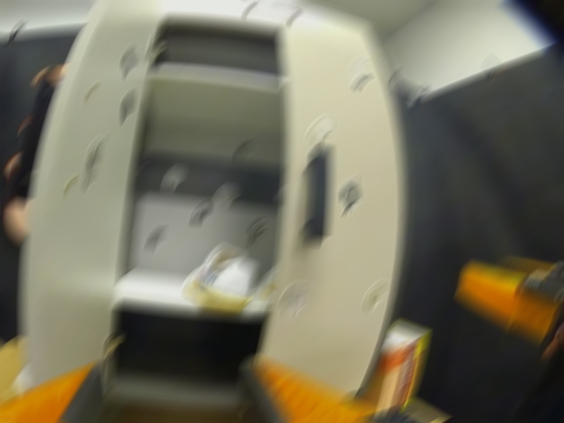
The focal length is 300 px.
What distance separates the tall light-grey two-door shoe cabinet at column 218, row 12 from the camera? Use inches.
20.1 in
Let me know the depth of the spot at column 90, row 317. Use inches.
10.6 in
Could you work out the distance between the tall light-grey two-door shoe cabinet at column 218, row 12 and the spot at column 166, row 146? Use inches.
16.0 in
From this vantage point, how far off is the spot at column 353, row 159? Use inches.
19.4 in
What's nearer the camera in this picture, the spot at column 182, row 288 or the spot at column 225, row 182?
the spot at column 182, row 288
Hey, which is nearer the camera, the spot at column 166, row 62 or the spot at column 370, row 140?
the spot at column 370, row 140
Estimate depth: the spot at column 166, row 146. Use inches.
27.0 in
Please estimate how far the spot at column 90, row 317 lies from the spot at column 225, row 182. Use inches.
20.7 in
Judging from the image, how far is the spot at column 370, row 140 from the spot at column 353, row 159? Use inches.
2.6 in
